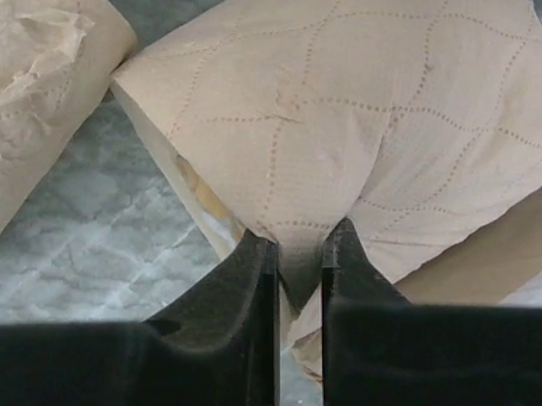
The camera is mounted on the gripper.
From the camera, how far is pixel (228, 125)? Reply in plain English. Pixel (228, 125) lies at roughly 5.2 inches from the camera.
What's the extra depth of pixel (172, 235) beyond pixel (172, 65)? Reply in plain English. The distance from the camera to pixel (172, 235) exceeds that to pixel (172, 65) by 3.6 inches.
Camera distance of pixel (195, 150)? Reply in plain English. The camera's distance to pixel (195, 150) comes out to 5.1 inches.
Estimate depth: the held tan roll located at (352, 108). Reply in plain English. The camera sees the held tan roll located at (352, 108) at a depth of 5.3 inches.
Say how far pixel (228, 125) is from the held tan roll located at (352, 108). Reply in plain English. The vector from pixel (228, 125) to the held tan roll located at (352, 108) has a length of 1.2 inches.
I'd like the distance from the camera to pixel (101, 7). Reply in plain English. Pixel (101, 7) appears at a camera distance of 5.5 inches.
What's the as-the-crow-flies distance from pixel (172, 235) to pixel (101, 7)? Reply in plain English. The straight-line distance between pixel (172, 235) and pixel (101, 7) is 4.5 inches.
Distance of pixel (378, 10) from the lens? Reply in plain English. Judging by eye, pixel (378, 10) is 5.6 inches from the camera.
